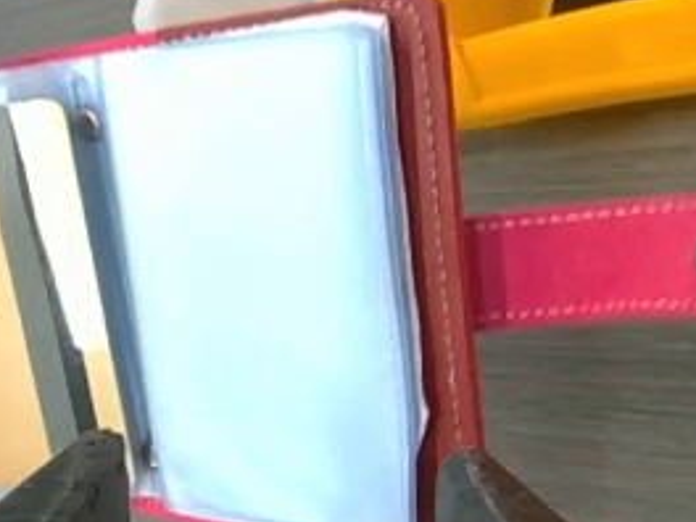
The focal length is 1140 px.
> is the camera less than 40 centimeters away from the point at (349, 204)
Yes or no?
Yes.
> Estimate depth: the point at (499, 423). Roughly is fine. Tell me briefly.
About 35 centimeters from the camera.
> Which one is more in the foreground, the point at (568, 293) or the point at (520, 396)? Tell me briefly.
It's the point at (568, 293).
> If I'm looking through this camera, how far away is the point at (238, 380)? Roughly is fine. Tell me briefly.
The point at (238, 380) sits about 22 centimeters away.
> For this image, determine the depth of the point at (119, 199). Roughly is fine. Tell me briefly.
Around 23 centimeters.
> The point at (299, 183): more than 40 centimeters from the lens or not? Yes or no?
No.
